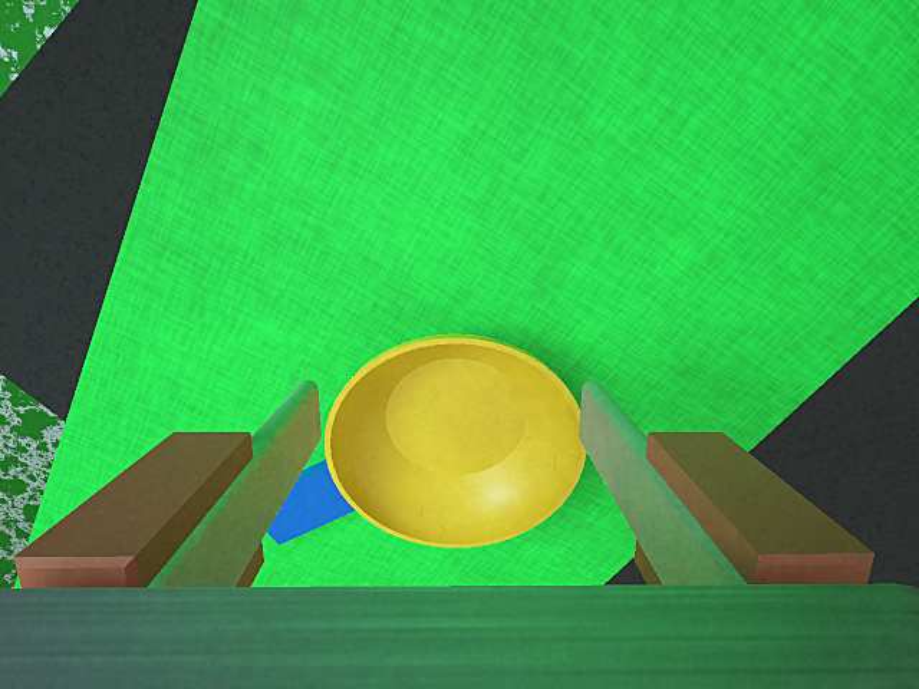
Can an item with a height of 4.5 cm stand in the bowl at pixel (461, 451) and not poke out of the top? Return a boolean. False
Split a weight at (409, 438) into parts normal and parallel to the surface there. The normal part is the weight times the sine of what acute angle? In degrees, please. 90
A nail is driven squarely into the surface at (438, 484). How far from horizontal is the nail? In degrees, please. 54
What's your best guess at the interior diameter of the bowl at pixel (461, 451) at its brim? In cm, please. 11.7
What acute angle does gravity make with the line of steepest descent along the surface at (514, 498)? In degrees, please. 40
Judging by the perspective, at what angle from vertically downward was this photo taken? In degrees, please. 27
